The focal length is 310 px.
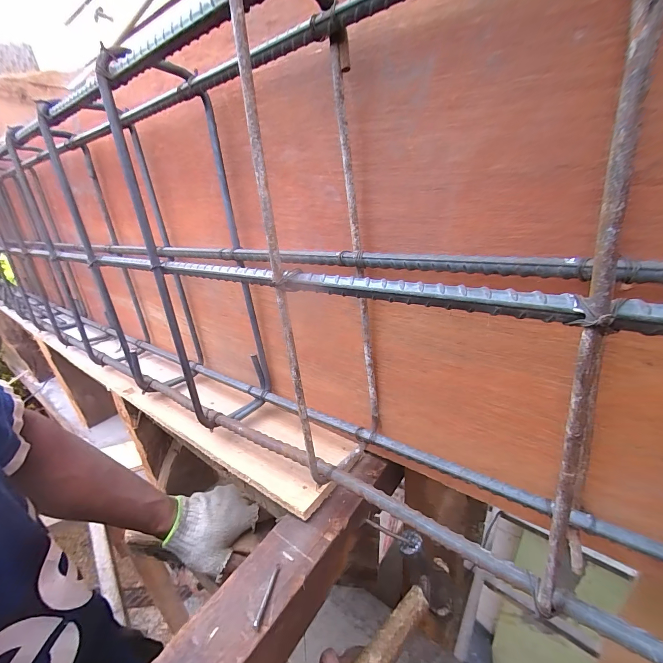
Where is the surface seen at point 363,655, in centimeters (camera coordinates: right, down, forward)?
(2.8, 28.4, 27.5)

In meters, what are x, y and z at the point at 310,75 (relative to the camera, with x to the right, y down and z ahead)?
(-0.016, -0.195, 0.239)

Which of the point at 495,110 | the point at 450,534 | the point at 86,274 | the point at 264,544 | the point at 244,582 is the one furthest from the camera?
the point at 86,274

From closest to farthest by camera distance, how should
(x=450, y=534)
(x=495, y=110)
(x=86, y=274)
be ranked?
(x=495, y=110) → (x=450, y=534) → (x=86, y=274)

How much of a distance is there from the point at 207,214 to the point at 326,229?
178 mm

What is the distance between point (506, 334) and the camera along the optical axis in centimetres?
22.0

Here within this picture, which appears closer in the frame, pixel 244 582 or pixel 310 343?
pixel 244 582

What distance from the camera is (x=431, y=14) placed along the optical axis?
18.8 centimetres

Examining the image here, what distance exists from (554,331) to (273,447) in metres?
0.251

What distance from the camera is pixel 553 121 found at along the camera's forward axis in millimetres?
170

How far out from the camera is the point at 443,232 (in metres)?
0.224

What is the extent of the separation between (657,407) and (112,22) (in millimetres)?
2772

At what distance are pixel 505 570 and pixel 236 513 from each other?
0.369 m

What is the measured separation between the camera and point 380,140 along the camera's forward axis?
22.9cm

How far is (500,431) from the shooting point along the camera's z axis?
0.248 metres

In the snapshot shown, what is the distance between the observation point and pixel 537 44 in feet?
0.531

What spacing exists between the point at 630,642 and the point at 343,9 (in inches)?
14.69

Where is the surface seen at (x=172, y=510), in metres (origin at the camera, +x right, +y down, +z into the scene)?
(-0.213, 0.239, 0.419)

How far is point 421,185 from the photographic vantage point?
0.728ft

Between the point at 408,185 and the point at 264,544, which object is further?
the point at 264,544

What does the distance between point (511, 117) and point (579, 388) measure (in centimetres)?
15.7

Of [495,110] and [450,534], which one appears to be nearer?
[495,110]

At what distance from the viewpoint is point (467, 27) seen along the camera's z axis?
0.178 metres
